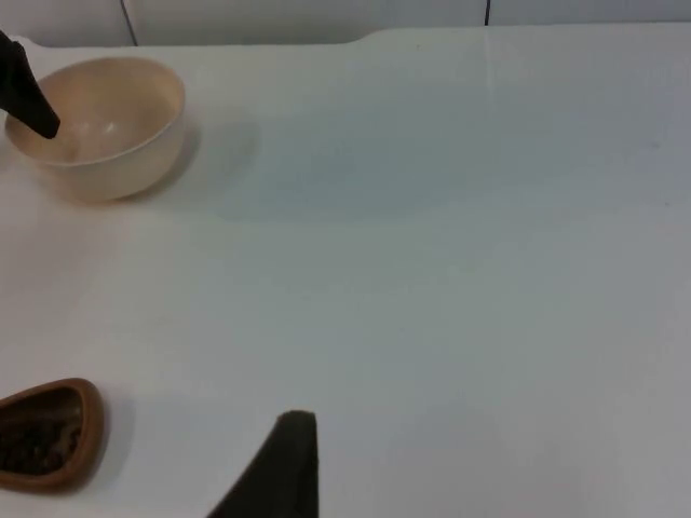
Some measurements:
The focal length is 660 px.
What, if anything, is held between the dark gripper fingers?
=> Nothing can be seen held between the gripper's fingers.
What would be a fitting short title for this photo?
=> Two containers on a white table
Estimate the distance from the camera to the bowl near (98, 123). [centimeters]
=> That's 61.6cm.
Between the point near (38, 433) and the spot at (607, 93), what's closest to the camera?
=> The nearer one is the point near (38, 433).
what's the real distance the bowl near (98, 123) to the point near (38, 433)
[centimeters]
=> That's roughly 30.7cm.
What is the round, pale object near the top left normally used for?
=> Holding food or small items
